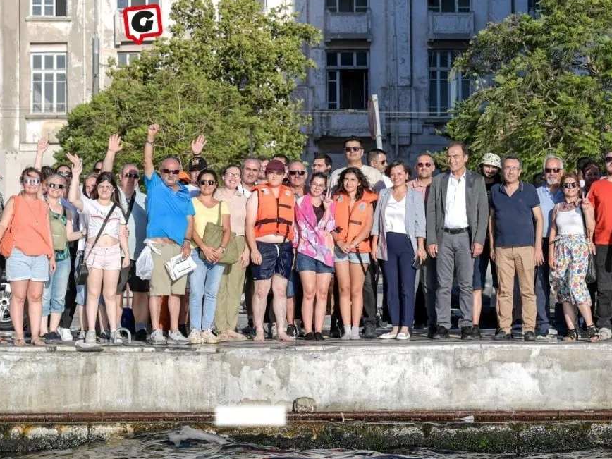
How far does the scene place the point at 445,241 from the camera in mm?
14108

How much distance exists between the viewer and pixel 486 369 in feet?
40.6

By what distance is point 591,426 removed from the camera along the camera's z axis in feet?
40.6

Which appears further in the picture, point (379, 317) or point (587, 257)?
point (379, 317)

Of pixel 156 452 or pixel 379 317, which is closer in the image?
pixel 156 452

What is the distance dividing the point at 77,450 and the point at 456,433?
3483 millimetres

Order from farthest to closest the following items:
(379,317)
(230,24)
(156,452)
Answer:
(230,24) → (379,317) → (156,452)

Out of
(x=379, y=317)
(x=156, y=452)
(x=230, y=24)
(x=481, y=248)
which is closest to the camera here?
(x=156, y=452)

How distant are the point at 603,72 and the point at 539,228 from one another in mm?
15710

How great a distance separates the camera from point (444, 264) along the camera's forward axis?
14.1 meters

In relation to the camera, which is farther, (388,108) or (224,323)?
(388,108)

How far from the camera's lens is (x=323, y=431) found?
1233 cm

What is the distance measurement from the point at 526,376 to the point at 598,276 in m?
2.05

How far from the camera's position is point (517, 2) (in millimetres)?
48427

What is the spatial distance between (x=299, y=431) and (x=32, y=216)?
347 centimetres

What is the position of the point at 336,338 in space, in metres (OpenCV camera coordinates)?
(0.33, 1.18, 14.29)

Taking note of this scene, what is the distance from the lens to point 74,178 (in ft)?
45.5

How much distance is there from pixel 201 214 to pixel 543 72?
662 inches

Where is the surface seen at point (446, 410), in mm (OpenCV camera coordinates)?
(1313, 1692, 12380)

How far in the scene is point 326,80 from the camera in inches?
1897

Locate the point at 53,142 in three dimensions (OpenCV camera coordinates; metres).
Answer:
(-8.91, -3.08, 46.94)

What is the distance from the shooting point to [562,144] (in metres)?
29.2

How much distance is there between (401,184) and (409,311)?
1371 millimetres
